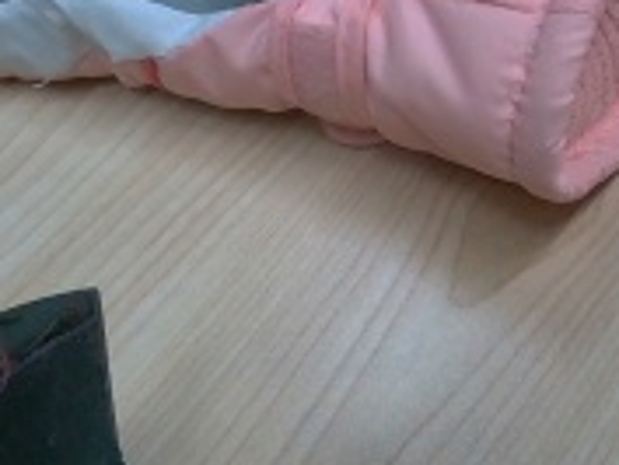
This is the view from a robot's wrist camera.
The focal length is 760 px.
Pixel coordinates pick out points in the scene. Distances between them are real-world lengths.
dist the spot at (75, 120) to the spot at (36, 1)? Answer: ~27 mm
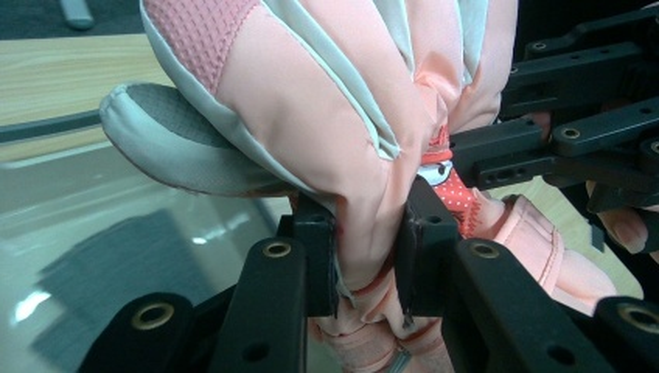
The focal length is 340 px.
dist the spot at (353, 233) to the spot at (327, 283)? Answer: ~14 mm
